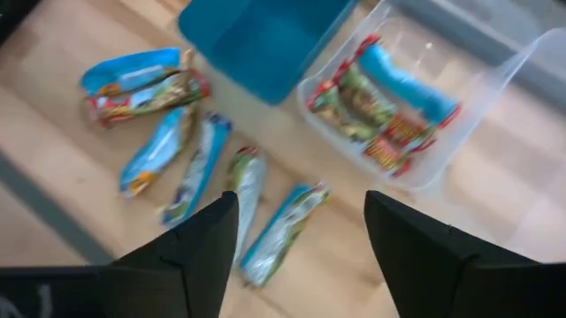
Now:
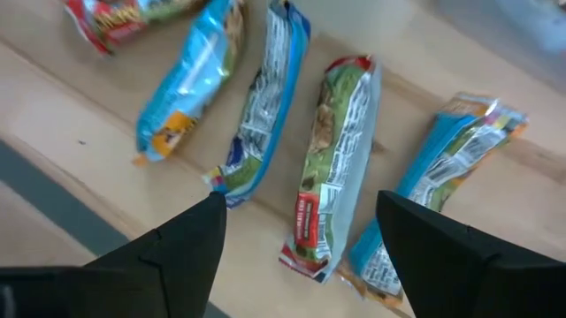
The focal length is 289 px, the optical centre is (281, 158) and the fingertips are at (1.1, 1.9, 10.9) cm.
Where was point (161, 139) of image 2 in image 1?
[134, 185]
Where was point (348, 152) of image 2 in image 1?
[244, 200]
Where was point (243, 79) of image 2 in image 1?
[188, 153]
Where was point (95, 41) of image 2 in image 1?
[100, 122]
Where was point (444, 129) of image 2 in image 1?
[295, 192]
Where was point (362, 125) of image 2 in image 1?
[252, 186]
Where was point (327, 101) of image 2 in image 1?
[234, 171]
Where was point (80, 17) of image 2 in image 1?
[95, 107]
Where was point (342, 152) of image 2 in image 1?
[241, 200]
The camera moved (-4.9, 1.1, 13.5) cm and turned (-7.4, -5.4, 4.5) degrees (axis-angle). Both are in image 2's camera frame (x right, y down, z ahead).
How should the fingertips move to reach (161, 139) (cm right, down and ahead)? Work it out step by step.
In image 1: (134, 185)
Lens distortion: small
With the camera's turn undone = (134, 185) rotated by (7.4, 5.4, -4.5) degrees = (169, 157)
Disparity in y = 157 - 139 = 18 px
Pixels from centre = 157 - 158 = -1 px
Depth = (focal length × move down - pixels from centre × move ahead) / disparity = (289 × 1.1 - (-1) × 13.5) / 18 = (317.9 - (-13.5)) / 18 = 331.4 / 18 = 18.4 cm
Right of the camera = (x - centre x) × depth / focal length = (161 - 281) × 18.4 / 289 = -7.6 cm
Down from the camera = (y - centre y) × depth / focal length = (139 - 158) × 18.4 / 289 = -1.2 cm
Offset = (right, down, depth) - fingertips = (-7.6, -1.2, 18.4) - (1.1, 1.9, 10.9) = (-8.7, -3.1, 7.5) cm
Between the fingers? no
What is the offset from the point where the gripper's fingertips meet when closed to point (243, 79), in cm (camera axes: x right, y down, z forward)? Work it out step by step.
In image 1: (188, 153)
Lens distortion: small
With the camera's turn undone = (188, 153) rotated by (7.4, 5.4, -4.5) degrees = (215, 122)
Disparity in y = 122 - 79 = 43 px
Pixels from centre = 122 - 158 = -36 px
Depth = (focal length × move down - pixels from centre × move ahead) / disparity = (289 × 1.1 - (-36) × 13.5) / 43 = (317.9 - (-486)) / 43 = 803.9 / 43 = 18.7 cm
Right of the camera = (x - centre x) × depth / focal length = (243 - 281) × 18.7 / 289 = -2.5 cm
Down from the camera = (y - centre y) × depth / focal length = (79 - 158) × 18.7 / 289 = -5.1 cm
Offset = (right, down, depth) - fingertips = (-2.5, -5.1, 18.7) - (1.1, 1.9, 10.9) = (-3.6, -7.0, 7.8) cm
Between the fingers? no
